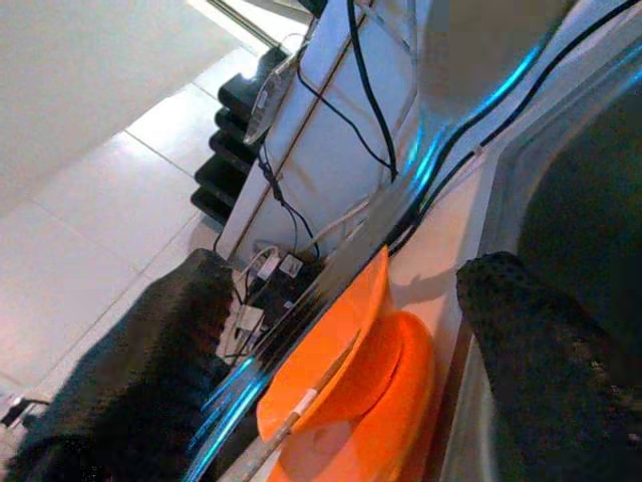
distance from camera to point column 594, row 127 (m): 0.317
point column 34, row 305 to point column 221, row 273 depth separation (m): 0.671
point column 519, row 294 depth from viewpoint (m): 0.081
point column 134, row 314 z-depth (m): 0.067
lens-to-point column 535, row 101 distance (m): 0.411
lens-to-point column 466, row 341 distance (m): 0.263
